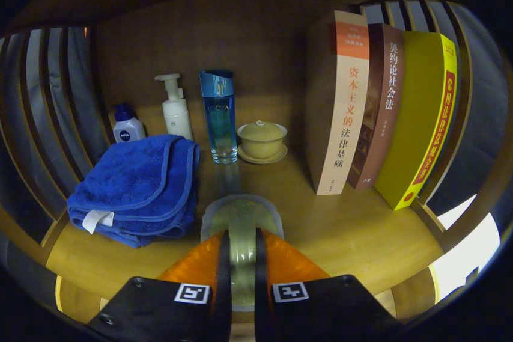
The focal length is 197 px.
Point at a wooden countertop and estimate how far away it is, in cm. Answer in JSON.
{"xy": [350, 228], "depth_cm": 20.3}
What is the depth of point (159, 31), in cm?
27.0
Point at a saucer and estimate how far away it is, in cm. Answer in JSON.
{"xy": [262, 162], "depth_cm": 33.6}
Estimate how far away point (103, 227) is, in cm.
17.3
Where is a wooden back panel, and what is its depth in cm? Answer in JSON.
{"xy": [224, 39], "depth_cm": 29.3}
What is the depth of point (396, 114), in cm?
19.4
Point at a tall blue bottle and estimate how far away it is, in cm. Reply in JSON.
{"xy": [218, 116], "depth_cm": 31.3}
